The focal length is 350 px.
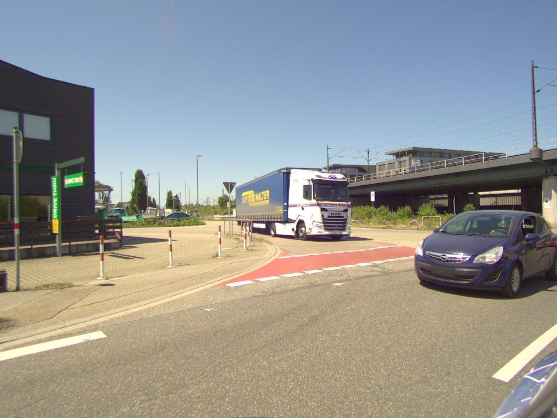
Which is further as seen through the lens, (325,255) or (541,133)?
(541,133)

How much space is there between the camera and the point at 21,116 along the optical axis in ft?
45.6

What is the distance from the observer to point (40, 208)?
1988 cm

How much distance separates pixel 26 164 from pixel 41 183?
93 centimetres

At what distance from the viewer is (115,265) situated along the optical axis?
33.6 feet

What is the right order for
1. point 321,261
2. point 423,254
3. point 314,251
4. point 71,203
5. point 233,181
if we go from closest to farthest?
point 423,254 < point 321,261 < point 314,251 < point 71,203 < point 233,181

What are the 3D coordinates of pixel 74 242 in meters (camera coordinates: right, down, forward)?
(-8.32, 1.32, 13.62)

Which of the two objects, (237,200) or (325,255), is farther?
(237,200)

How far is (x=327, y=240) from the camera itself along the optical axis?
18.4 m

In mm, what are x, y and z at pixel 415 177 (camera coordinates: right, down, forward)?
(20318, -4487, 52586)

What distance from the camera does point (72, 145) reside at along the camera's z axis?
15.5 meters

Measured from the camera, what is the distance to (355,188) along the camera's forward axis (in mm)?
68887

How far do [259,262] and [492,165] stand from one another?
37559mm

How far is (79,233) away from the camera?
15.7 metres

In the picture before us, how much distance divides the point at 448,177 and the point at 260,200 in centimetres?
3208

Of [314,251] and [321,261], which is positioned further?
[314,251]

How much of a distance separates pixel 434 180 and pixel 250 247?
139ft

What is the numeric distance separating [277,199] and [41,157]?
504 inches

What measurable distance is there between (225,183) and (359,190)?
49.7 meters

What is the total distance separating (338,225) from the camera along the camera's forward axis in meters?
18.3

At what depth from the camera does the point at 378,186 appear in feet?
201

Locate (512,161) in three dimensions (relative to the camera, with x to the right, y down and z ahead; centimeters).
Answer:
(2360, -465, 3638)

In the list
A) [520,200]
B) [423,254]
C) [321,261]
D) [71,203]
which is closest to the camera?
[423,254]
